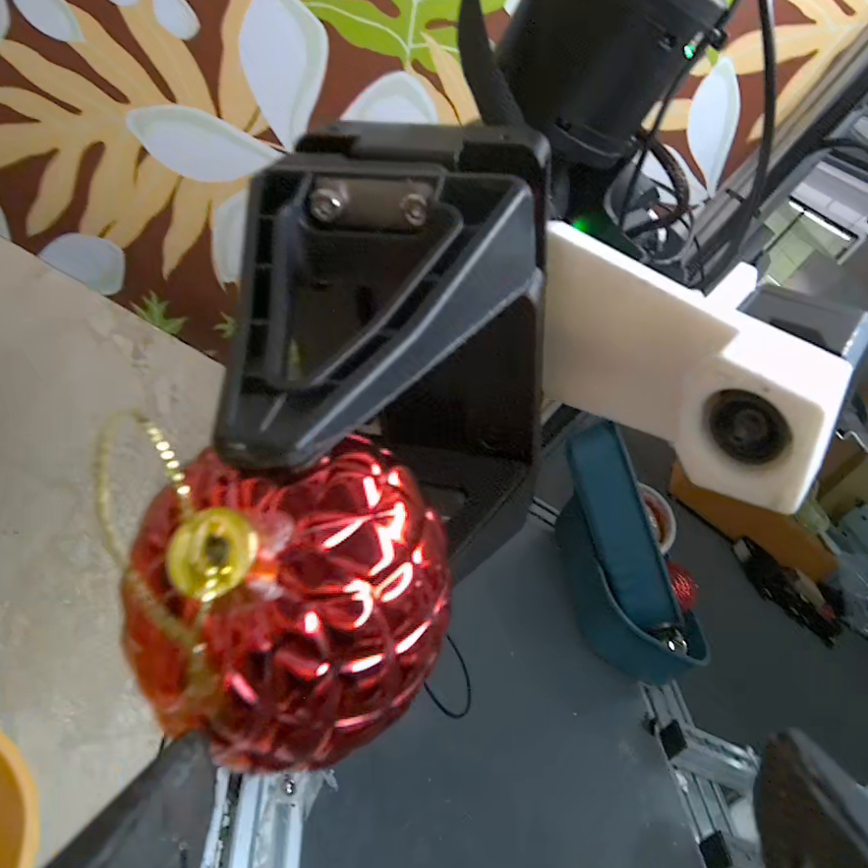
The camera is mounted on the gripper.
distance from camera to the faceted red ornament at (308, 664):
9.7 centimetres.
the faceted red ornament at (308, 664) grip opening:
5.0 centimetres.
